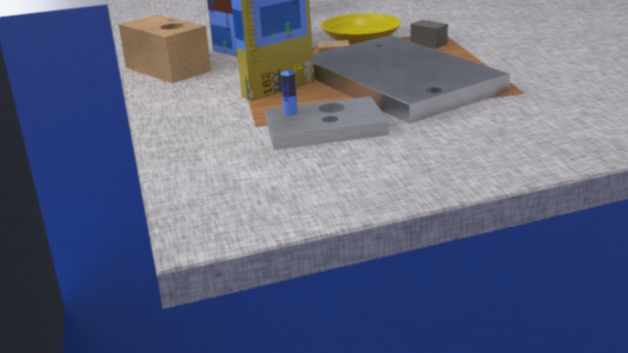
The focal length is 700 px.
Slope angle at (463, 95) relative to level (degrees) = 90
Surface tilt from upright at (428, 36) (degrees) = 0
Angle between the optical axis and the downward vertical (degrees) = 63
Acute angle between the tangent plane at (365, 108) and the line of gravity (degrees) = 90
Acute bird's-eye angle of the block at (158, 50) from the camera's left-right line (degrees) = 45
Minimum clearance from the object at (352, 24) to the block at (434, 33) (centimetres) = 1.6
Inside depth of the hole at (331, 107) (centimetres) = 0.8
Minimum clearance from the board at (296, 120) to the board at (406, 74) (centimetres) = 0.6
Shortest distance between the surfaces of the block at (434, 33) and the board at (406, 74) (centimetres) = 3.6
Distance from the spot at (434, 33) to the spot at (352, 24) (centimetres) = 13.8
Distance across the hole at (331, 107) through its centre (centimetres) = 2.5
